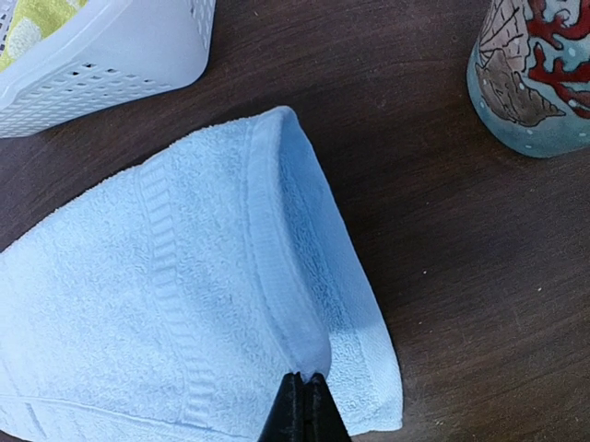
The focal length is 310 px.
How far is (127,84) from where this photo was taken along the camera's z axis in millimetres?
129

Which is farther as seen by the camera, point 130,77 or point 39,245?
point 39,245

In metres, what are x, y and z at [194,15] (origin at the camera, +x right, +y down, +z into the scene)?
(-0.049, -0.094, 0.117)

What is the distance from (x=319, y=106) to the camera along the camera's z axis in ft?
0.498

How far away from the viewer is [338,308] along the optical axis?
0.123m

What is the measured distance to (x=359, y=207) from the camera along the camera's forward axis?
14.6 cm

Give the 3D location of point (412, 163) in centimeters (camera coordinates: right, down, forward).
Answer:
(5.4, -2.7, 14.2)

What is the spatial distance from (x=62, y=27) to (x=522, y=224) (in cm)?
20.2

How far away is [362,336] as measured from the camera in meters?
0.125

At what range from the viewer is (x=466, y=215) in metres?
0.136

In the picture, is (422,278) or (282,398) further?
(422,278)

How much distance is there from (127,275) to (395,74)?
0.567 feet

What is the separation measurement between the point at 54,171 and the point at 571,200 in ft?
1.125

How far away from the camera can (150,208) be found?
0.139 m

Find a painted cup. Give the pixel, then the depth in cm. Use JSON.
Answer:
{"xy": [535, 75], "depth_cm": 7.5}

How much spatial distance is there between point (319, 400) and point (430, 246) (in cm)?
9.3

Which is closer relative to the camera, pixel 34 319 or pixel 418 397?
pixel 418 397

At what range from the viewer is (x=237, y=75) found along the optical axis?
0.530 feet
